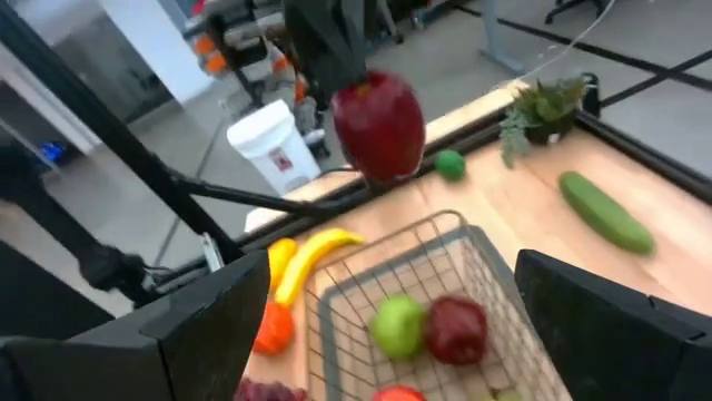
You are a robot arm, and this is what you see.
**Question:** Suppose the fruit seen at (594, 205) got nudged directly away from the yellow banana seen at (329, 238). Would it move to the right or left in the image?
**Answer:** right

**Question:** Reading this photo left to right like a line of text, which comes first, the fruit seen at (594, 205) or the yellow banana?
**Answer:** the yellow banana

